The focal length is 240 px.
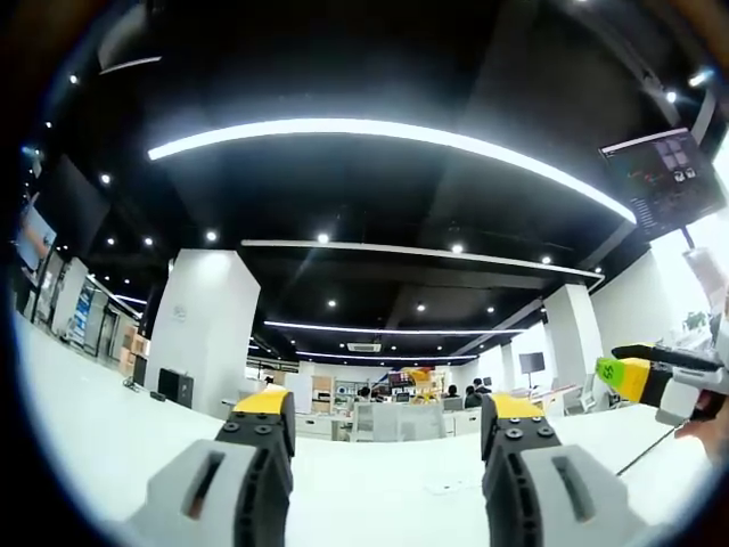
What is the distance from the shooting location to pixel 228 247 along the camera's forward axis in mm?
2859

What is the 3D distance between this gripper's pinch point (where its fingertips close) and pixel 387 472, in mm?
517

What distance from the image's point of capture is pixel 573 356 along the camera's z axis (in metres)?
3.030

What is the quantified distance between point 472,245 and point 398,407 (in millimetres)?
2745

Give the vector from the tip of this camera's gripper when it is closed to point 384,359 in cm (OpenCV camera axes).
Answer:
(1.6, 194.5, 571.2)

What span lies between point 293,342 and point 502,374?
19.056 ft

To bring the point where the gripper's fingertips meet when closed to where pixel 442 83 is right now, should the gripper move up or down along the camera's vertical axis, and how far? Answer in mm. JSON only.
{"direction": "up", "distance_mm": 1714}

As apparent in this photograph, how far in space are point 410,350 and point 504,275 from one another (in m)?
3.428

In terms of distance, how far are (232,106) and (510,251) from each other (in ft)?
13.780

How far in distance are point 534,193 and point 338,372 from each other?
5.435 meters

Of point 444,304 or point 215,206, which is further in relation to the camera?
point 444,304

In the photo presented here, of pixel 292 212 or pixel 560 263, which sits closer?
pixel 292 212

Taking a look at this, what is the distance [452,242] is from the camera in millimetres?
3392

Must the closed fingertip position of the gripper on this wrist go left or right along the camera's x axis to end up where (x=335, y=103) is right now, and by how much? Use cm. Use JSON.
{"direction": "left", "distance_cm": 43.2}

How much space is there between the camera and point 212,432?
1.691 feet

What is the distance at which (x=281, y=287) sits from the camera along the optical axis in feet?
14.563

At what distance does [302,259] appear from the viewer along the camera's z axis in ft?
11.686

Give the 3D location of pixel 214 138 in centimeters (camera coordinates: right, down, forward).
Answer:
(-132.1, -110.4, 128.2)

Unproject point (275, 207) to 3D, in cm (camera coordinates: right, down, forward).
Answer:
(-141.8, -93.8, 281.4)

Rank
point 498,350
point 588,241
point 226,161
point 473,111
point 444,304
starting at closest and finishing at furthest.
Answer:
point 473,111 → point 226,161 → point 588,241 → point 444,304 → point 498,350

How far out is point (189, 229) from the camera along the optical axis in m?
2.884

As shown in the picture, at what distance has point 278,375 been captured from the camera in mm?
2825

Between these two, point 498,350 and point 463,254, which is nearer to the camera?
point 463,254

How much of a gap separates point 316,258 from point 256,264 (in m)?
1.097

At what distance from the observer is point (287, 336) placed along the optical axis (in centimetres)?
567.3

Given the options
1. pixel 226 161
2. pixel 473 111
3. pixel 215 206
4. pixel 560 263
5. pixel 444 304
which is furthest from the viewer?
pixel 444 304

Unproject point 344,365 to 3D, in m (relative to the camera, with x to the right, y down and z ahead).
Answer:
(-0.991, 2.146, 5.762)
